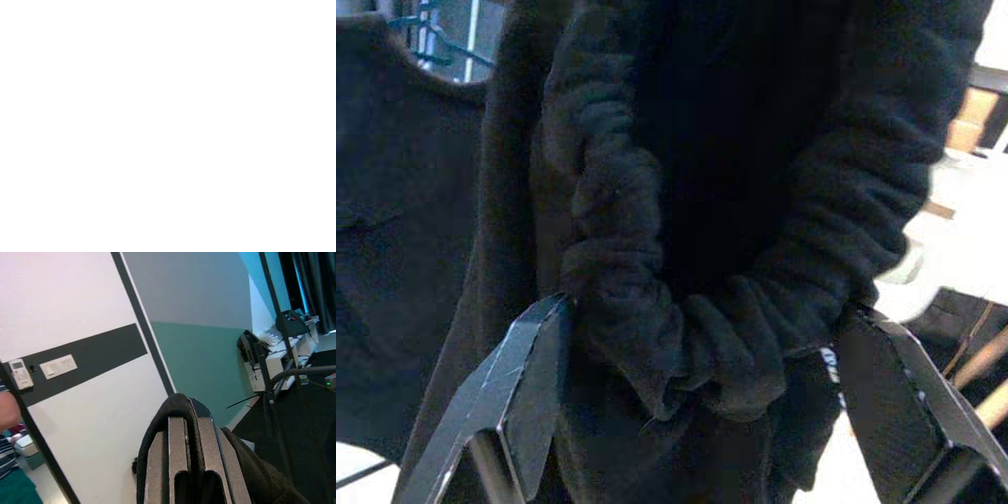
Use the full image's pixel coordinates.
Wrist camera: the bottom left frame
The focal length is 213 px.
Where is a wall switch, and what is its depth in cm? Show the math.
Position in the image: (58, 366)
Edges: (43, 372), (74, 360)
Apparent span = sqrt((74 - 43)^2 + (372 - 360)^2) = 33 px
True span: about 15.5 cm
Depth = focal length * true span / apparent span = 213 * 15.5 / 33 = 100.0 cm
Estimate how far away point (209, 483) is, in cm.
6.9
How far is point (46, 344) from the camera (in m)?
1.024
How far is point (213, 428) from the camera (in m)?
0.083
